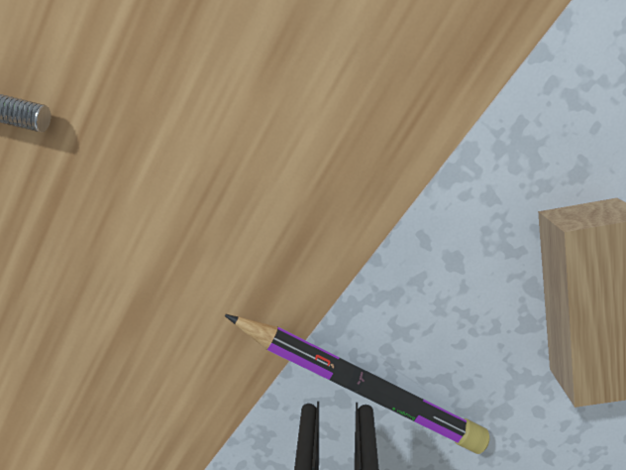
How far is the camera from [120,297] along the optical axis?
17.3 centimetres

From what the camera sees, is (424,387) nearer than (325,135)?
No

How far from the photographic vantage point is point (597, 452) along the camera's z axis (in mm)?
180

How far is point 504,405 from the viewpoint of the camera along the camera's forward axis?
0.176 metres

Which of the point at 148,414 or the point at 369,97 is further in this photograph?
the point at 148,414

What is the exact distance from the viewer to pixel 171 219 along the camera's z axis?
16.3 cm

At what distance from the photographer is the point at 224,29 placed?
145mm

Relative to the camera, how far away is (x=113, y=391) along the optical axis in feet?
0.606

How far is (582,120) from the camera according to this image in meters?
0.146

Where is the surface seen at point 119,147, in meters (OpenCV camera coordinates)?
(-0.057, -0.026, 0.157)

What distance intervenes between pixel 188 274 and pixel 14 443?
9.6 centimetres

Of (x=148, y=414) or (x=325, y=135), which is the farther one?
(x=148, y=414)

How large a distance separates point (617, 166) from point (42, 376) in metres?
0.196

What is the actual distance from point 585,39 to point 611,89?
1.6 centimetres

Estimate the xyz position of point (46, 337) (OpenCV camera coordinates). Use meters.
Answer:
(-0.089, 0.034, 0.179)

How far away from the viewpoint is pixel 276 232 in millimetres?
163

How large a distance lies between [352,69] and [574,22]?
0.060 metres
